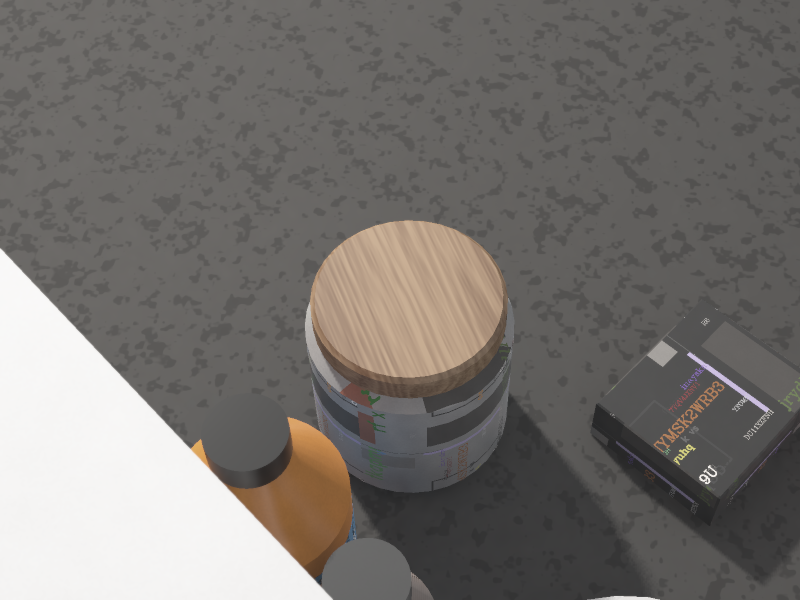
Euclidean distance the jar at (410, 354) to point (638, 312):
17 cm
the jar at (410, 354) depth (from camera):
53 cm
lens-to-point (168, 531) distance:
25 cm
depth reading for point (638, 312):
66 cm
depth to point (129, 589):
24 cm
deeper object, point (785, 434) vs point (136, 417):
point (785, 434)
